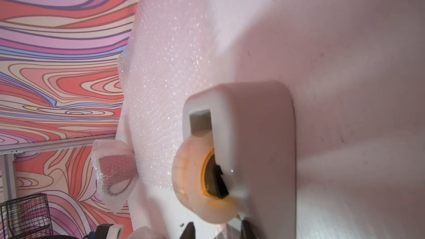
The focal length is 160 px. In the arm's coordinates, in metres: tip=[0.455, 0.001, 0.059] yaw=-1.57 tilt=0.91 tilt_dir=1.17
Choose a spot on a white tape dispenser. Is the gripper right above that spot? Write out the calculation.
White tape dispenser: at (265, 145)
Spot straight below the gripper: (235, 221)
Gap right in the image ≈ 0.016 m
Gap up in the image ≈ 0.049 m
Image right, in the arm's axes = (cos(yaw), sin(yaw)) = (cos(-1.57), sin(-1.57)) = (0.001, -1.000)
Image up, in the arm's axes = (-sin(yaw), cos(yaw)) = (1.000, 0.001)
Move = gap right × image right + gap up × image up = 0.016 × (0.001, -1.000) + 0.049 × (1.000, 0.001) = (0.049, -0.016) m
Goal = tip + move = (0.455, 0.001) + (0.049, -0.016) = (0.504, -0.015) m
Length of the move = √(0.049² + (-0.016)²) = 0.052 m
Lined up (within 0.02 m)? 0.052 ≥ 0.02, so no
